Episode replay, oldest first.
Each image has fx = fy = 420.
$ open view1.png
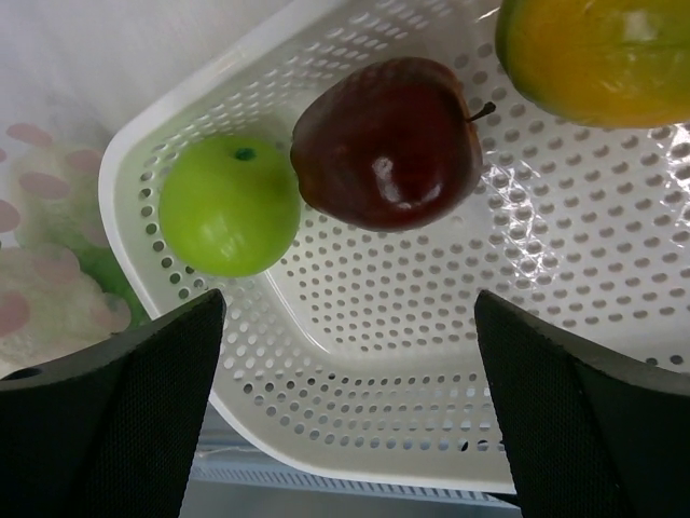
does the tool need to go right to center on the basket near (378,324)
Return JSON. {"result": true}
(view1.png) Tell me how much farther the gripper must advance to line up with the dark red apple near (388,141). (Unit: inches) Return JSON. {"result_in": 2.4}
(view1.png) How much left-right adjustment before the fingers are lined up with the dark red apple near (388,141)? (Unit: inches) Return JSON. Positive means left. {"left_in": -0.7}
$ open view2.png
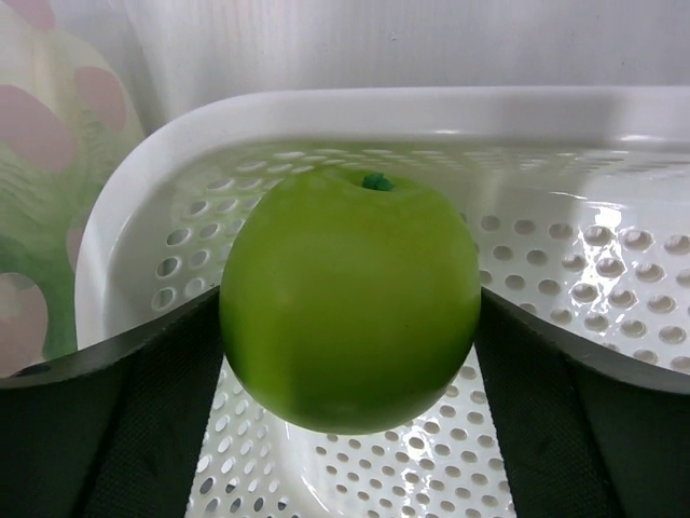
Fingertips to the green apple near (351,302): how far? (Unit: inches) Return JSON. {"result_in": 1.9}
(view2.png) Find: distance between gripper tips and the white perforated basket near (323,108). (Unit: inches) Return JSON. {"result_in": 3.2}
